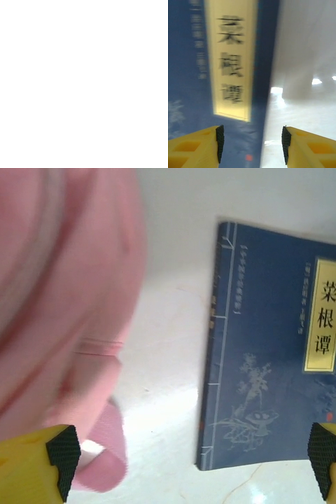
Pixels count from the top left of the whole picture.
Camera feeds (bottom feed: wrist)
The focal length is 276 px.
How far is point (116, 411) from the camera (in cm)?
18.2
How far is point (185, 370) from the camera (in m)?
0.20
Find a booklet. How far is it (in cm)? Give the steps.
Pixel: (280, 343)
Edges: (268, 462), (290, 235)
Span in pixels = √((290 − 268)² + (462 − 235)²) = 228 px
Real span ≈ 18.4 cm
Distance from the camera = focal length × real span ÷ span in pixels = 276 × 18.4 ÷ 228 = 22.3 cm
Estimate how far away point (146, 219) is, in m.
0.17
